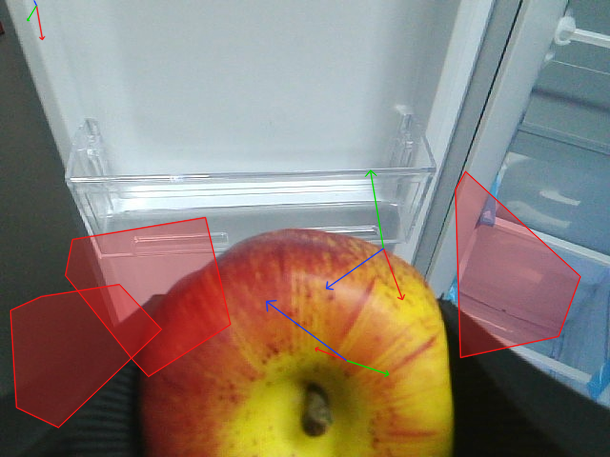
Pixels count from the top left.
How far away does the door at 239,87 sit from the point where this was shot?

Close to 392 mm.

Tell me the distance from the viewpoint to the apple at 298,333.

Looks like 84 mm.

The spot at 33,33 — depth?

309 mm.

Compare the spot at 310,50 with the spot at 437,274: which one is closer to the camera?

The spot at 310,50, it seems.

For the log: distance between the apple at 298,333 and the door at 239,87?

They're about 337 mm apart.

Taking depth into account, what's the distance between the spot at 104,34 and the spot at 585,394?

Roughly 873 mm in a straight line.

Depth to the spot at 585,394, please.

Estimated at 792 mm.

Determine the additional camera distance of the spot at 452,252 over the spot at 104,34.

196 mm behind.

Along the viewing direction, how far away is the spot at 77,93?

It's 359 mm away.

